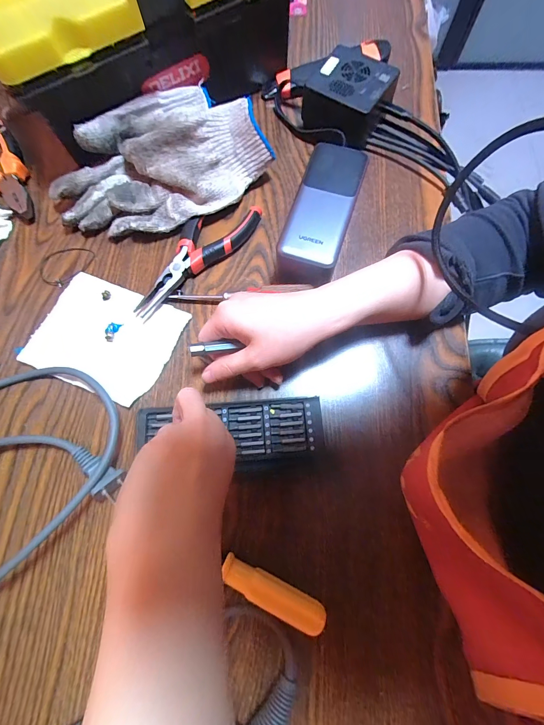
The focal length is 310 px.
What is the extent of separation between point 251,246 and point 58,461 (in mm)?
267

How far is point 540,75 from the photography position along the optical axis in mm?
1321

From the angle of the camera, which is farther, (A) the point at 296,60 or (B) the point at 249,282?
(A) the point at 296,60

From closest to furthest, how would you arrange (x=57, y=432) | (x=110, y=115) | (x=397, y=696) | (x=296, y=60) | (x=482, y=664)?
1. (x=482, y=664)
2. (x=397, y=696)
3. (x=57, y=432)
4. (x=110, y=115)
5. (x=296, y=60)

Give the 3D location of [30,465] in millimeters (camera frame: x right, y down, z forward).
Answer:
(-205, 88, 264)

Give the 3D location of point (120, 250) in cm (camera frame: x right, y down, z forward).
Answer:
(-15.9, -11.7, 32.7)

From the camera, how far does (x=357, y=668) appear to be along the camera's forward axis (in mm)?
219

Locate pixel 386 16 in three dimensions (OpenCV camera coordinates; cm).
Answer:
(15.6, -47.0, 42.2)

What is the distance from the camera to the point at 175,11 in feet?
0.92

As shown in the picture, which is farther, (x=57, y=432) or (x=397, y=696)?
(x=57, y=432)

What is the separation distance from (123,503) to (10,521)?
18.4 centimetres

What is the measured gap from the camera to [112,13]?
0.26 meters

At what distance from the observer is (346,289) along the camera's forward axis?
245 millimetres

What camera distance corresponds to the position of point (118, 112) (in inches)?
12.13

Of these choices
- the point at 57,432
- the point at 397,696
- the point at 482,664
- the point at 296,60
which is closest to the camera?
the point at 482,664

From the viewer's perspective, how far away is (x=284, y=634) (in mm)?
220

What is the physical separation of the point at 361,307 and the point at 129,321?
215 mm

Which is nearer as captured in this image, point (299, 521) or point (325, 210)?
point (299, 521)

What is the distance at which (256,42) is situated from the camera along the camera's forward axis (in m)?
0.34

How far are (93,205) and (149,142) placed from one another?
0.284 feet

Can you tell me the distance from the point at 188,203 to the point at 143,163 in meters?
0.05

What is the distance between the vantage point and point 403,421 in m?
0.27

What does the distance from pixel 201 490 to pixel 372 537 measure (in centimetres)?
16.4
